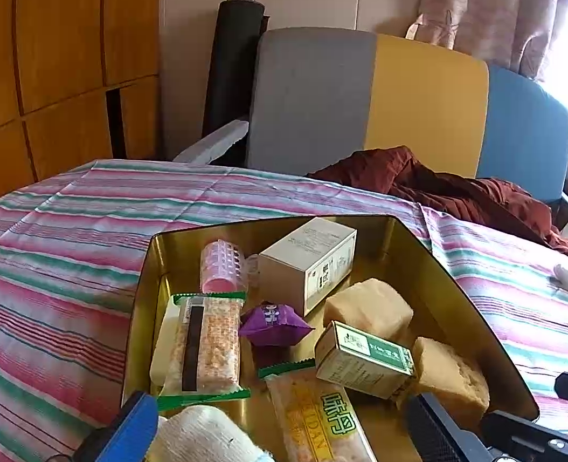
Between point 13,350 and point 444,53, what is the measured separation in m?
1.239

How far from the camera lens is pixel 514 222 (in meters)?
0.564

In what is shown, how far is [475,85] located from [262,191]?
84.2 centimetres

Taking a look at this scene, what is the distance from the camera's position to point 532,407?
0.533 ft

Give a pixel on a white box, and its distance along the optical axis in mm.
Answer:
(308, 262), 285 mm

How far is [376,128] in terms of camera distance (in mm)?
987

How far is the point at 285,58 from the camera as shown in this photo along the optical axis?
99.7 cm

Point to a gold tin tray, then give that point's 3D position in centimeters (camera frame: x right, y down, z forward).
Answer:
(441, 305), at (15.5, 6.7, 29.3)

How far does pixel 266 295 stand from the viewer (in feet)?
0.994

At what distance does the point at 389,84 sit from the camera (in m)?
0.941

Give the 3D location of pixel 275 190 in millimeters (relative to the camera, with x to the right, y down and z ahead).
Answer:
(-14, -68, 547)

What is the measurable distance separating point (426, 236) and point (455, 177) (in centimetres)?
28.8

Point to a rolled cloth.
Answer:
(210, 456)

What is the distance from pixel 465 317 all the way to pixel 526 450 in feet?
0.599

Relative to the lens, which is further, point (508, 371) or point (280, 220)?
point (280, 220)

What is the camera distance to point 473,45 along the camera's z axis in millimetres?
943

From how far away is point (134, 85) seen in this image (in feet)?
3.697

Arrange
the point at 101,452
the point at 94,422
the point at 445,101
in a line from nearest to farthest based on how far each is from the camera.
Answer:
the point at 101,452 → the point at 94,422 → the point at 445,101

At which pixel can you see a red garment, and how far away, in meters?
(455, 191), 0.636 meters

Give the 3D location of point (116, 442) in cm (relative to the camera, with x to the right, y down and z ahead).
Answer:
(-4.9, 5.7, 7.1)

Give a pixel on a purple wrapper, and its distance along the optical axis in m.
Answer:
[276,325], 0.241 m

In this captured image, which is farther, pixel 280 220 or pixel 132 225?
pixel 132 225

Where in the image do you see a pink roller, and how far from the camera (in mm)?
[222, 259], 321 mm
